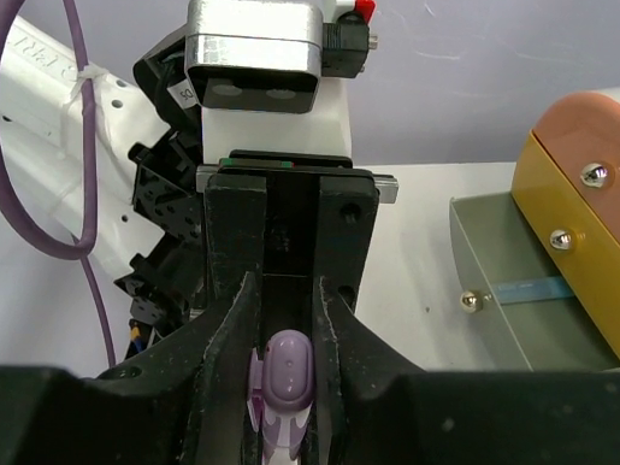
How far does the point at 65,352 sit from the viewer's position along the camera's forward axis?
1.773ft

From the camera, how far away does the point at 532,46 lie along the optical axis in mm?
600

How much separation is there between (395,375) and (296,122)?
0.126 m

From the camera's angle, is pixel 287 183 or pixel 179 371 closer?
pixel 179 371

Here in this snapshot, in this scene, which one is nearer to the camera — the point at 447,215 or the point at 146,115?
the point at 146,115

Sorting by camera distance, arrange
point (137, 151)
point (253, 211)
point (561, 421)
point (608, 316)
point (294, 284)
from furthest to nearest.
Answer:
point (608, 316) > point (137, 151) > point (294, 284) > point (253, 211) > point (561, 421)

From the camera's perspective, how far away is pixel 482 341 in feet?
1.643

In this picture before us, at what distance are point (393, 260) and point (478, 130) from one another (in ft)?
0.861

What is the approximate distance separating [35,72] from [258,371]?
0.266m

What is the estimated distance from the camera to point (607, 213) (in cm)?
36.1

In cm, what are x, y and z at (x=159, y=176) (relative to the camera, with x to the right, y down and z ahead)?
(-9.2, -3.4, 28.7)

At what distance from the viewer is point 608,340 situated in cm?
38.3

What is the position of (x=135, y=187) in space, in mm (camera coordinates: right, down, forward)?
(-112, -29, 302)

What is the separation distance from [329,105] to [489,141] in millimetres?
600

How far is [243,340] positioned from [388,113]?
62.0 cm

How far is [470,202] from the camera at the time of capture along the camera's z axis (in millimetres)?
509

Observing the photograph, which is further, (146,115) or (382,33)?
(382,33)

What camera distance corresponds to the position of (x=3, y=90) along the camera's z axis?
0.301 meters

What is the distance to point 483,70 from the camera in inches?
24.78

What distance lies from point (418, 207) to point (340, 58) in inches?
19.81

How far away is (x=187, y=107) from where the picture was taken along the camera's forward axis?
234mm

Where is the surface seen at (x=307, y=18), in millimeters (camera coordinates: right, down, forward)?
(-1, -63, 140)

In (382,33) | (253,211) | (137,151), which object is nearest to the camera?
(253,211)
